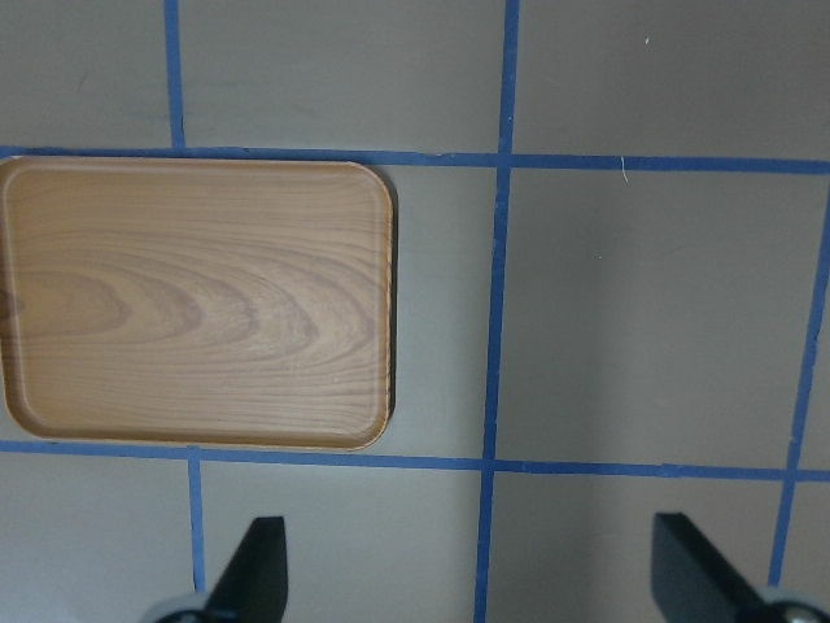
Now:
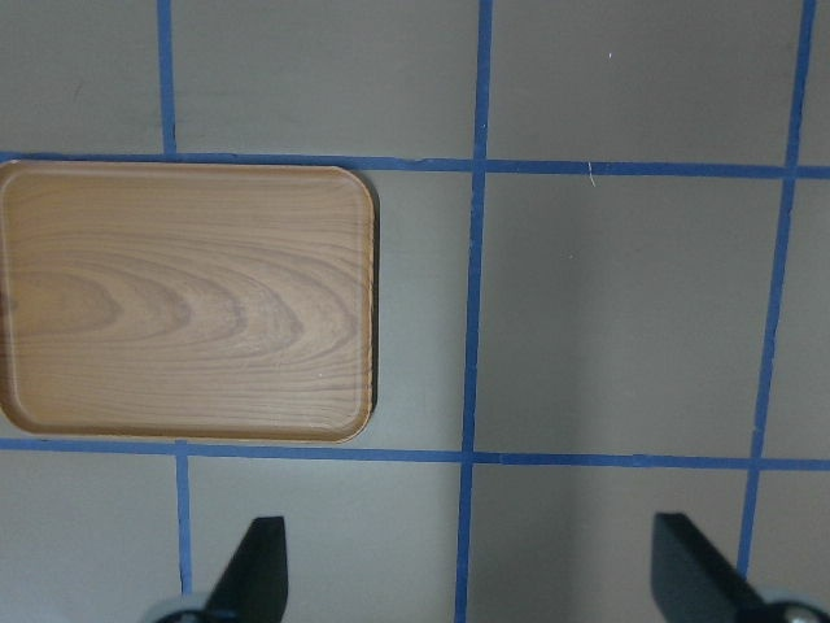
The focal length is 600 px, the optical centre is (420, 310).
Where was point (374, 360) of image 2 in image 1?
[391, 364]
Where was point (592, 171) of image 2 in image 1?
[624, 166]
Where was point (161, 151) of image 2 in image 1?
[169, 145]
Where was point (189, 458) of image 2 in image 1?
[202, 463]
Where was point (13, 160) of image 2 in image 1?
[16, 155]
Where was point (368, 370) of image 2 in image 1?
[386, 375]
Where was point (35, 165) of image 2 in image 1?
[39, 160]
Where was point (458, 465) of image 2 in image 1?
[478, 473]
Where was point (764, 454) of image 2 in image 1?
[801, 466]
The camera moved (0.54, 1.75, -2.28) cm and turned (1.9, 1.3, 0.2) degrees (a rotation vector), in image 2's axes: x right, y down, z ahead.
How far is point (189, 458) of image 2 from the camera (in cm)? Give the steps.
Match in image 1: (202, 463)
Lens distortion: small
Without the rotation = (202, 463) rotated by (-1.9, -1.3, -0.2) degrees = (185, 487)
Disparity in y = 487 − 458 = 29 px
Pixels from centre = 487 − 310 = 177 px
Depth = (focal length × move down − pixels from centre × move ahead) ÷ disparity = (600 × 1.75 − 177 × (-2.28)) ÷ 29 = (1050 − (-403.56)) ÷ 29 = 1453.56 ÷ 29 = 50.1 cm
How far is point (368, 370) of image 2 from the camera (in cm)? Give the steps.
Match in image 1: (386, 375)
Lens distortion: small
Without the rotation = (386, 375) rotated by (-1.9, -1.3, -0.2) degrees = (372, 395)
Disparity in y = 395 − 370 = 25 px
Pixels from centre = 395 − 310 = 85 px
Depth = (focal length × move down − pixels from centre × move ahead) ÷ disparity = (600 × 1.75 − 85 × (-2.28)) ÷ 25 = (1050 − (-193.8)) ÷ 25 = 1243.8 ÷ 25 = 49.8 cm
